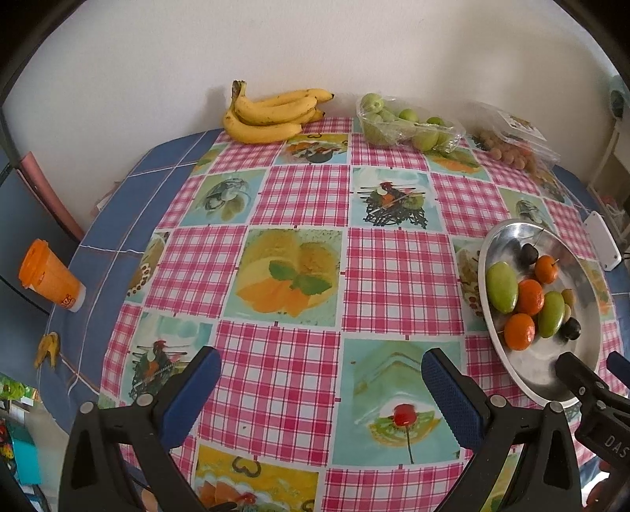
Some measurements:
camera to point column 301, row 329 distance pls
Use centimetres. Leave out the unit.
21.9
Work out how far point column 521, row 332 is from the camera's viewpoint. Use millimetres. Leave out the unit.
164
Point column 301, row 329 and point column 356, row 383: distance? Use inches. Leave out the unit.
2.8
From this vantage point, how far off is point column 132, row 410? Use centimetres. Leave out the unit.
5.3
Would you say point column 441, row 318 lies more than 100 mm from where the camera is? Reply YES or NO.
YES.
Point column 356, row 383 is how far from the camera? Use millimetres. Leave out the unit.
190
